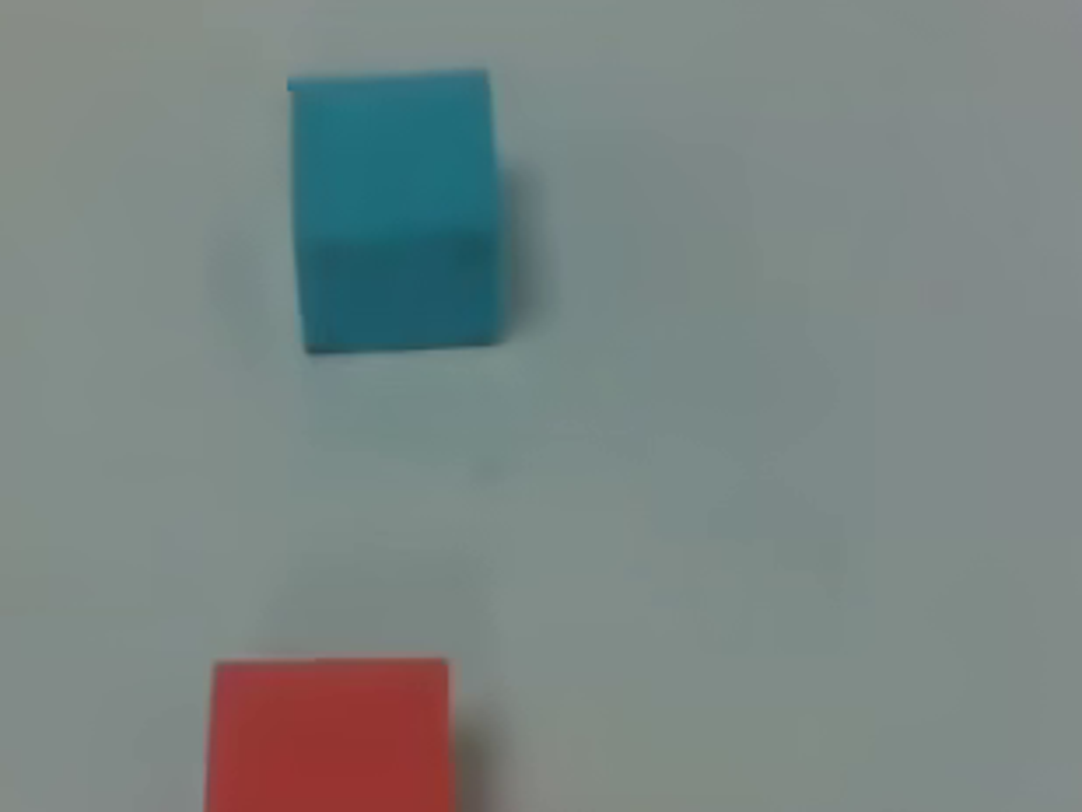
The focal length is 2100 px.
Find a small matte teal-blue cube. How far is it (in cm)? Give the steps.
Pixel: (400, 201)
Edges: (391, 79), (406, 348)
Size in the image = √((406 - 391)² + (348 - 79)²) = 269 px
Actual size ≈ 5.0 cm
Depth = focal length × actual size / size in the image = 2100 × 5.0 / 269 = 39.0 cm
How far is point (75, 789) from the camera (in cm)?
35.6
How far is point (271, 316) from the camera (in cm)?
40.9
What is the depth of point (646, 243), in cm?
41.7
